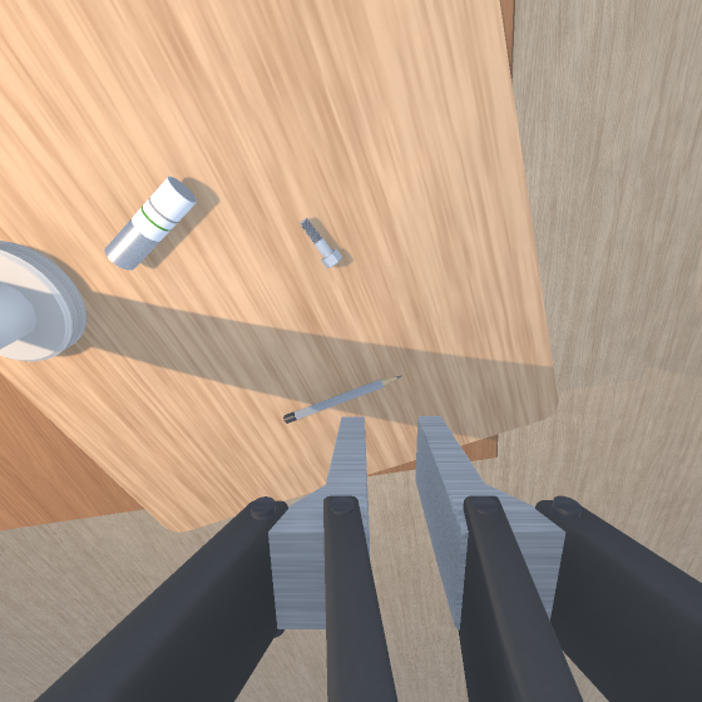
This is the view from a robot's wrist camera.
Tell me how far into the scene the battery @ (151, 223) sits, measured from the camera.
Somewhere near 22.6 centimeters.
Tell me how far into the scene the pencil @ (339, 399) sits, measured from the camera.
Somewhere near 31.3 centimeters.
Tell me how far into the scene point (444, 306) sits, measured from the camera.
Somewhere near 28.2 centimeters.
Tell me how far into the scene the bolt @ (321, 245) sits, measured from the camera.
Somewhere near 24.6 centimeters.
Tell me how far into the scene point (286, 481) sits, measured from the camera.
Somewhere near 37.2 centimeters.
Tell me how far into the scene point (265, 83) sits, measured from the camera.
Somewhere near 21.0 centimeters.
